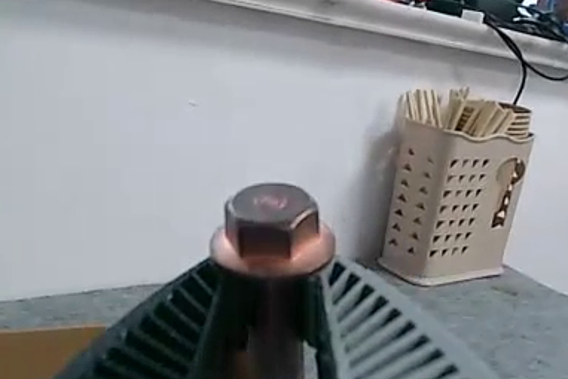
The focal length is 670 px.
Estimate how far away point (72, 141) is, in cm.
49.6
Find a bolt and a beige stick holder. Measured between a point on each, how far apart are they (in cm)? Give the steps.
Bolt: pixel (271, 228), depth ≈ 11.3 cm
Beige stick holder: pixel (457, 186), depth ≈ 64.6 cm
Gap across the image ≈ 16.0 cm
Depth gap = 64.6 - 11.3 = 53.3 cm
Distance = √(gap across the image² + depth gap²) = √(16.0² + 53.3²) = 55.6 cm
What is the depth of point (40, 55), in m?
0.467
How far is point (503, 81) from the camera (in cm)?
78.3
